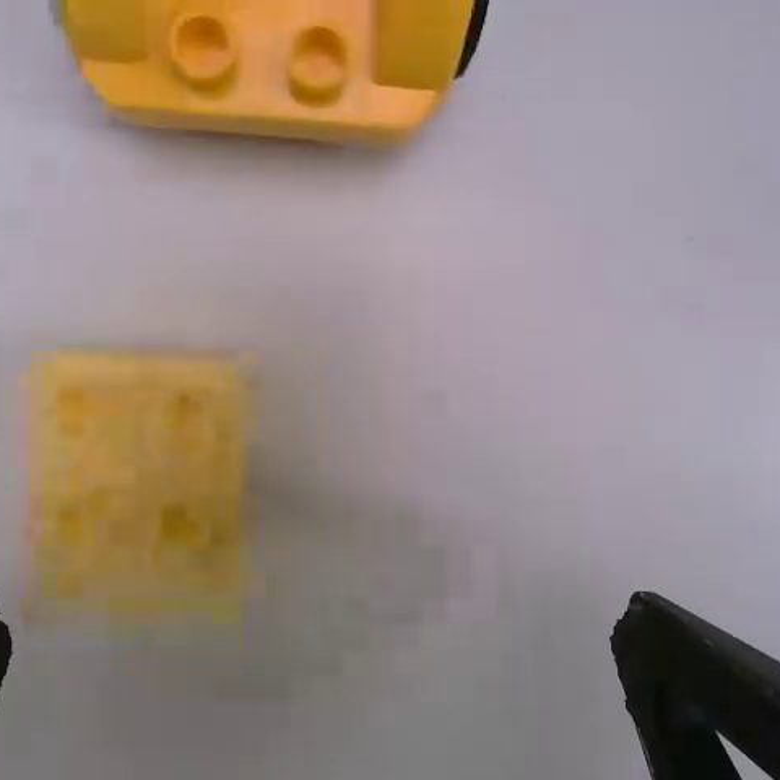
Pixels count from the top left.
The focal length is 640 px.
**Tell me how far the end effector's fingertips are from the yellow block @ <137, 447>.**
approximately 3.7 cm

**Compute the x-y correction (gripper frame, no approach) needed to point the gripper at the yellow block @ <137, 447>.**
left by 2.6 cm, then up by 2.4 cm

